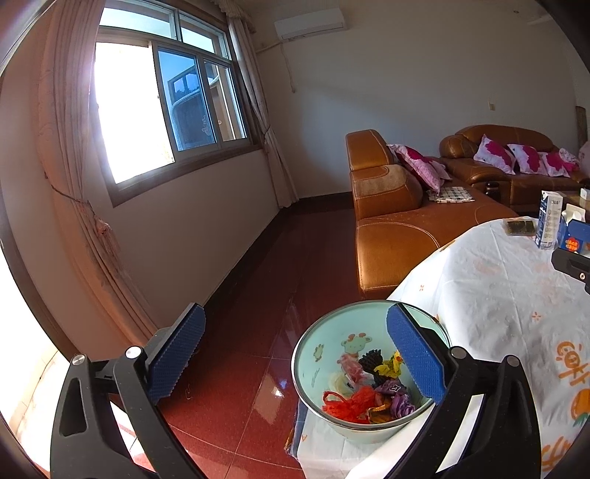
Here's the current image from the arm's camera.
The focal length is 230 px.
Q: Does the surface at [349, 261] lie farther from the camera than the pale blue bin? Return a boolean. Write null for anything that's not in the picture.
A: True
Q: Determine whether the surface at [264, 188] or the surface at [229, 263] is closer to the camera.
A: The surface at [229, 263] sits closer.
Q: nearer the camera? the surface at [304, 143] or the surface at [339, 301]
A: Pretty sure it's the surface at [339, 301].
